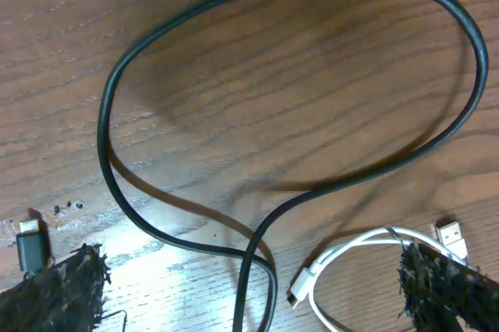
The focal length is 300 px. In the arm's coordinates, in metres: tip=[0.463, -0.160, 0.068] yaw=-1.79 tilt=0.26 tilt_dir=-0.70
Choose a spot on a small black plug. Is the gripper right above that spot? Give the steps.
Small black plug: at (31, 243)
Spot straight below the gripper: (230, 201)
Offset right in the image ≈ -0.107 m
Offset up in the image ≈ -0.021 m
Image right, in the arm's axes = (cos(yaw), sin(yaw)) = (cos(-1.79), sin(-1.79)) = (-0.217, -0.976)
Image up, in the arm's axes = (-sin(yaw), cos(yaw)) = (0.976, -0.217)
Move = offset right * image right + offset up * image up = -0.107 * (-0.217, -0.976) + (-0.021) * (0.976, -0.217) = (0.003, 0.109) m
Goal = tip + move = (0.463, -0.160) + (0.003, 0.109) = (0.466, -0.051) m
Distance to move = sqrt(0.003^2 + 0.109^2) = 0.109 m
Lined up (within 0.02 m)? 0.109 >= 0.02, so no
